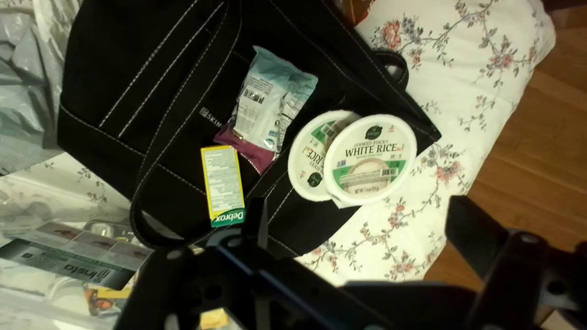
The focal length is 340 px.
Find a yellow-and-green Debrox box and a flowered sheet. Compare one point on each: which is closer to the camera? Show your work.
Yellow-and-green Debrox box: at (223, 183), depth ≈ 43.9 cm
Flowered sheet: at (477, 82), depth ≈ 48.4 cm
Comparison: 43.9 < 48.4
Answer: yellow-and-green Debrox box
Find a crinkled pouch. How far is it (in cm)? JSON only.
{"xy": [265, 102], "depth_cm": 39.7}
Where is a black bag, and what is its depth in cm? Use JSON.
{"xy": [224, 86], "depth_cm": 45.4}
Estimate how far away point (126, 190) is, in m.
0.455
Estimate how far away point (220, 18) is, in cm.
38.8
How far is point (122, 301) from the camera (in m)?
0.612
